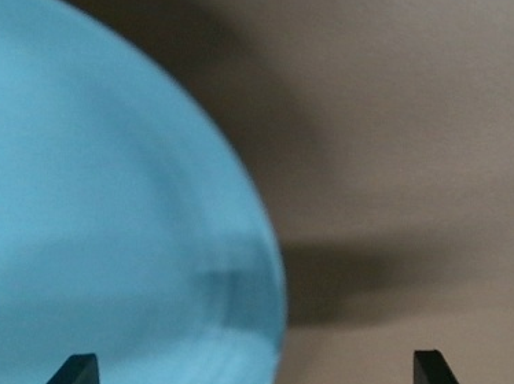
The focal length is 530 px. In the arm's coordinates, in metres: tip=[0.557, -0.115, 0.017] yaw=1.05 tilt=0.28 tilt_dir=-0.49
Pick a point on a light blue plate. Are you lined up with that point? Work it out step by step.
Light blue plate: at (50, 205)
Going straight down, the gripper lands at: (259, 336)
Gap right in the image ~ -0.064 m
Gap up in the image ~ 0.044 m
Image right, in the arm's axes = (cos(yaw), sin(yaw)) = (cos(1.05), sin(1.05)) = (0.498, 0.867)
Image up, in the arm's axes = (-sin(yaw), cos(yaw)) = (-0.867, 0.498)
Move = gap right * image right + gap up * image up = -0.064 * (0.498, 0.867) + 0.044 * (-0.867, 0.498) = (-0.070, -0.034) m
Target = tip + move = (0.557, -0.115) + (-0.070, -0.034) = (0.487, -0.149) m
Distance to move = sqrt((-0.070)**2 + (-0.034)**2) = 0.078 m
Lined up (within 0.02 m)? 0.078 >= 0.02, so no
